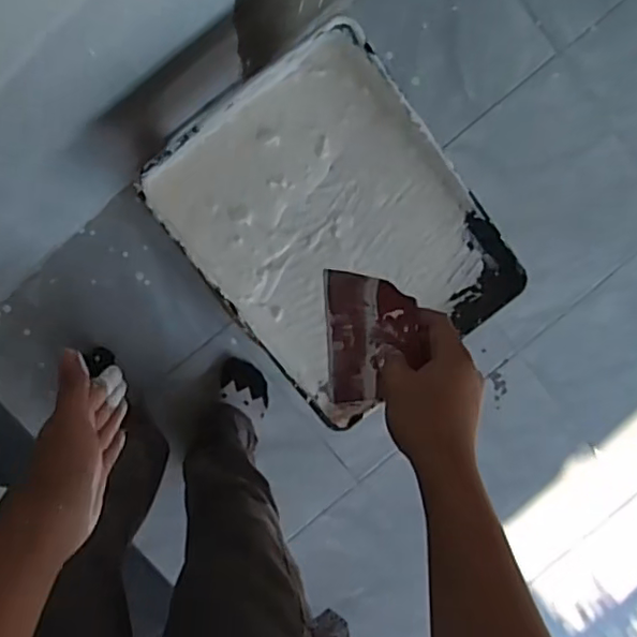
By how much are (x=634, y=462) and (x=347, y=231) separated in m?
0.929

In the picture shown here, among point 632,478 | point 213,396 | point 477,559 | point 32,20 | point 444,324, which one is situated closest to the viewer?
point 32,20

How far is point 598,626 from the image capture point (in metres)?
1.354

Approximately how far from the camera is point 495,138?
1156mm

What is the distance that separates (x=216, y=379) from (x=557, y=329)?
0.658m

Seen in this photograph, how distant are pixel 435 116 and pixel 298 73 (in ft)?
1.792

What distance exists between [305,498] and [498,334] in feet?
1.597

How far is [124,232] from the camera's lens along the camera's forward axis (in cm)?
110.7

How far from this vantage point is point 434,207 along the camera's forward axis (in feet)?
2.317

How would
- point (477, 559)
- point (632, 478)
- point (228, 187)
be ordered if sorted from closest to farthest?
point (477, 559) < point (228, 187) < point (632, 478)

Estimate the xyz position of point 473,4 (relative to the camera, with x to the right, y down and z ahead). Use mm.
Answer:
(276, -564, 1120)

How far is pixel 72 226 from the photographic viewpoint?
1.063 m

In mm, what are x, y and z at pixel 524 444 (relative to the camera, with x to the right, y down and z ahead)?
(399, 239, 1276)

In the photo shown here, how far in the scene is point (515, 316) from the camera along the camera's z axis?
1.238 meters

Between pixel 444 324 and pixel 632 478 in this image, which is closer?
pixel 444 324

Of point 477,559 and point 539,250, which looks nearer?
point 477,559

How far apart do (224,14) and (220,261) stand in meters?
0.251

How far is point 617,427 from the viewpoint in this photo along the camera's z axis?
1.303 meters

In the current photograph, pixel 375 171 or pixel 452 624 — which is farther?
pixel 375 171

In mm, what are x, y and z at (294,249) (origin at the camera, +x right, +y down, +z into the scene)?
(-28, -79, 702)

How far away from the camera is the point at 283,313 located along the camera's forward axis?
0.704 meters

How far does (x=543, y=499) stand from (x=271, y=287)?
868mm

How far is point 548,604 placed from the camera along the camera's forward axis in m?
1.325
